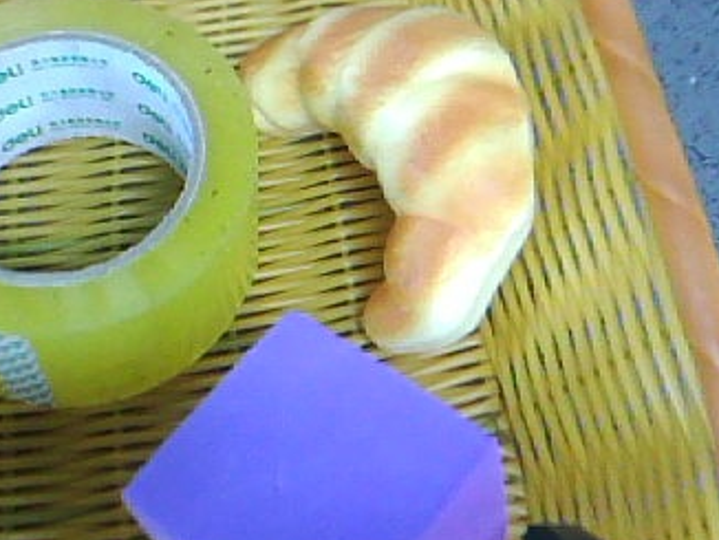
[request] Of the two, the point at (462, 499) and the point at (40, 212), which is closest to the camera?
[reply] The point at (462, 499).
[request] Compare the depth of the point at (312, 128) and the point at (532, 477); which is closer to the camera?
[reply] The point at (532, 477).
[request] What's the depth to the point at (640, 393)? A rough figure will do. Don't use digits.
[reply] Two hundred seventy-one millimetres.
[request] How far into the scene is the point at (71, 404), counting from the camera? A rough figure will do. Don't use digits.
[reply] Two hundred ninety-seven millimetres.
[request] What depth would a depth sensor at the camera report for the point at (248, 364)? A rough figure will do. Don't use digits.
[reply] Two hundred fifty millimetres.
